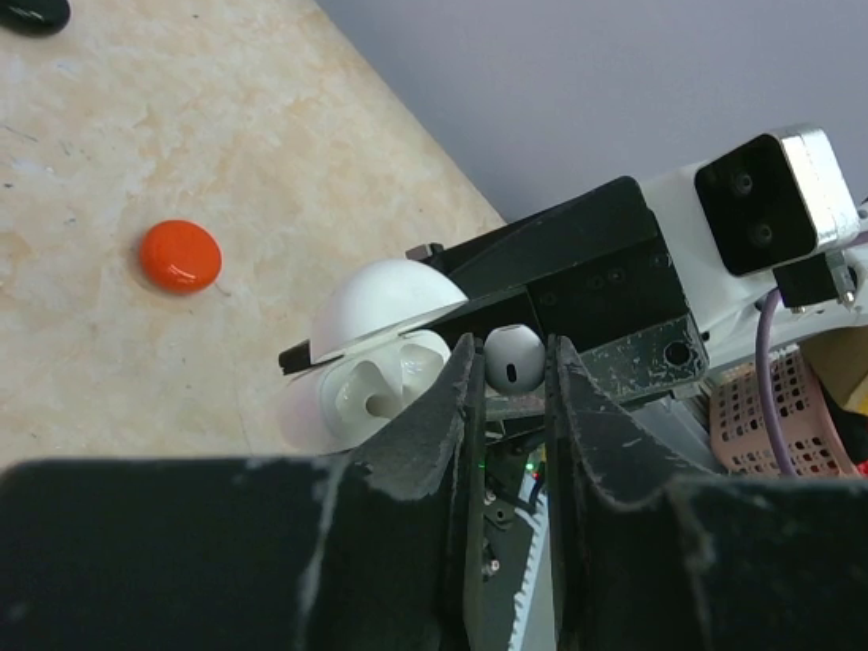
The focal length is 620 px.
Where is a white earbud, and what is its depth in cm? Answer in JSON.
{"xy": [515, 350], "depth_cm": 13.9}
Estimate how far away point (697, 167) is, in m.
0.219
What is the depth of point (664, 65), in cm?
66.8
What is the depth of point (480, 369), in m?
0.122
